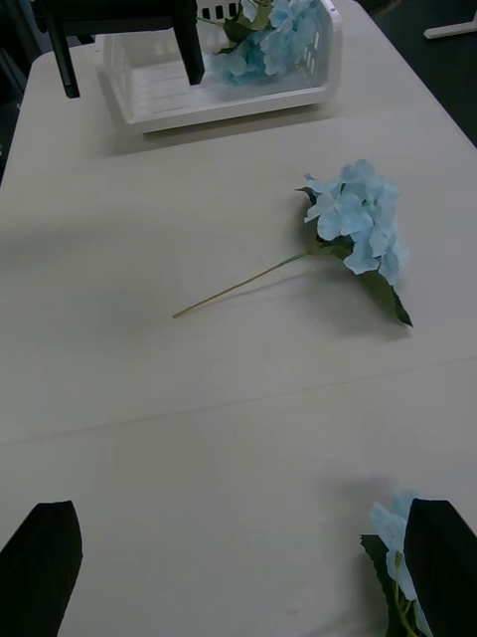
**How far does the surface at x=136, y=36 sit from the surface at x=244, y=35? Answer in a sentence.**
The surface at x=136, y=36 lies at a distance from the surface at x=244, y=35 of about 22.0 centimeters.

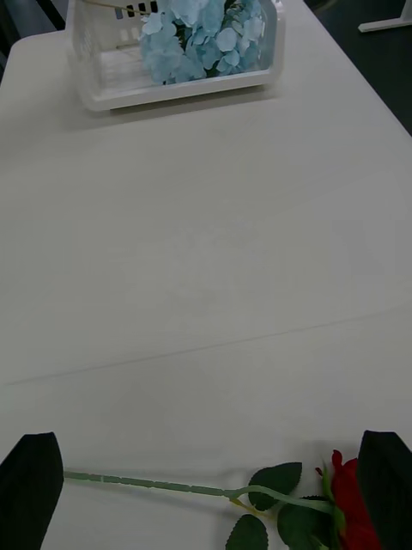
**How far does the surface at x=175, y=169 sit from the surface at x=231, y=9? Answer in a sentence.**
The surface at x=175, y=169 lies at a distance from the surface at x=231, y=9 of about 31.9 centimeters.

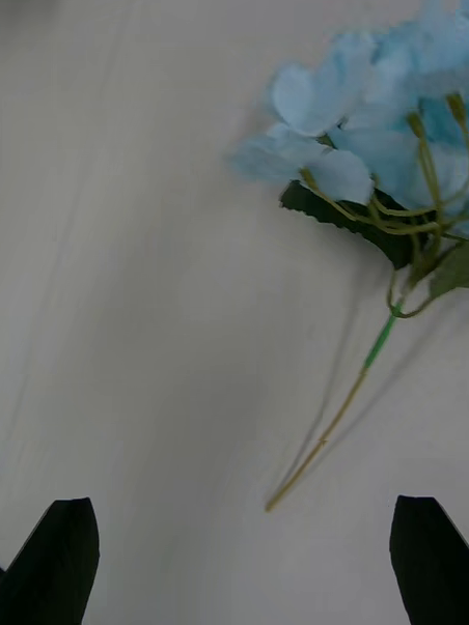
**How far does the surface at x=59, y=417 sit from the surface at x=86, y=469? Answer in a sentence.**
The surface at x=59, y=417 lies at a distance from the surface at x=86, y=469 of about 4.5 centimeters.

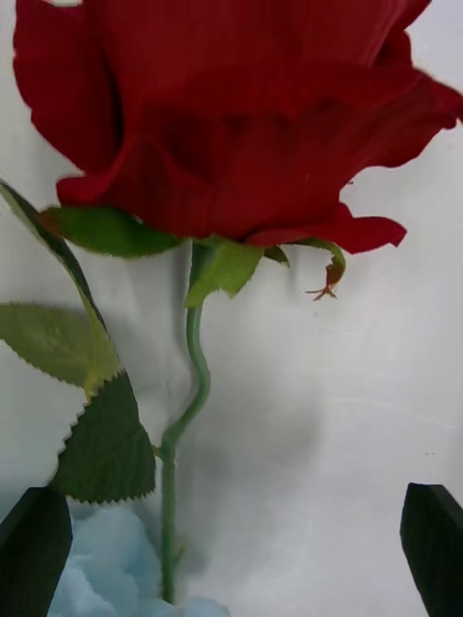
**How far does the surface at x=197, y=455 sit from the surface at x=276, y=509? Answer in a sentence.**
The surface at x=197, y=455 lies at a distance from the surface at x=276, y=509 of about 4.2 centimeters.

